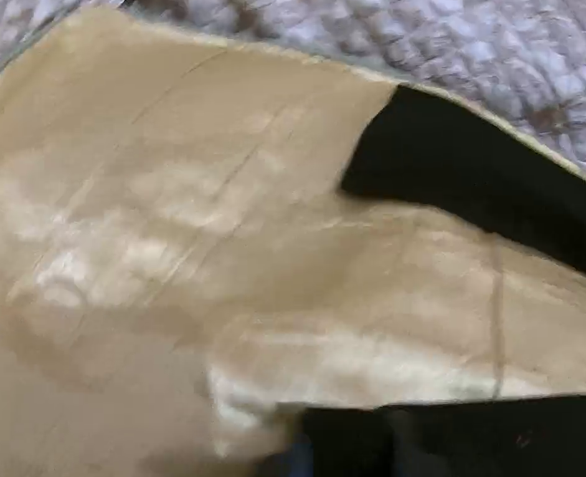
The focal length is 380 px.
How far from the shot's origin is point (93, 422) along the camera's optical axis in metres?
0.104

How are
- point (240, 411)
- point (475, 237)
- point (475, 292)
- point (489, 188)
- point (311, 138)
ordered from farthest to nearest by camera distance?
point (311, 138)
point (489, 188)
point (475, 237)
point (475, 292)
point (240, 411)

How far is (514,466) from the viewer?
0.319 ft

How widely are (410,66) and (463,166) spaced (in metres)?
0.168

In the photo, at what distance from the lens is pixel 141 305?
141 millimetres

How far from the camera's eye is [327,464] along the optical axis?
0.099m

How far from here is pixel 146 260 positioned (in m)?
0.157

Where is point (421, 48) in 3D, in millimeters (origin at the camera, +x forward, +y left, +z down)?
(322, -113, -188)

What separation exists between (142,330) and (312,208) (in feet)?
0.330

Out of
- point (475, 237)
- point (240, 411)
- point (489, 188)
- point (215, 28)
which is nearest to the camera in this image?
point (240, 411)

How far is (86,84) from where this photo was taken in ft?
0.817

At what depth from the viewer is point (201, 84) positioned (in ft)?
0.863

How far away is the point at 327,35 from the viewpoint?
0.342 meters

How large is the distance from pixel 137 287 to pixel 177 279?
0.68 inches

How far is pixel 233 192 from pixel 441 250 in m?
0.107

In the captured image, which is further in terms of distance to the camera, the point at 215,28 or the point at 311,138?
the point at 215,28

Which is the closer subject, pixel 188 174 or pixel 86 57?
pixel 188 174

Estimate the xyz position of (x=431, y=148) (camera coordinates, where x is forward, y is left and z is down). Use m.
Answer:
(0.234, -0.087, -0.061)

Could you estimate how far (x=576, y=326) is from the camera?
0.480 ft

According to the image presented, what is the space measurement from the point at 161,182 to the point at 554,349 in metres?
0.206

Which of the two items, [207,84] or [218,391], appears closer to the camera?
[218,391]

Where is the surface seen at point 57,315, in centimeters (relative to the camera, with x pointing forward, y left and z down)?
(13.1, 9.6, 2.5)

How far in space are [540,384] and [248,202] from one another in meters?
0.159
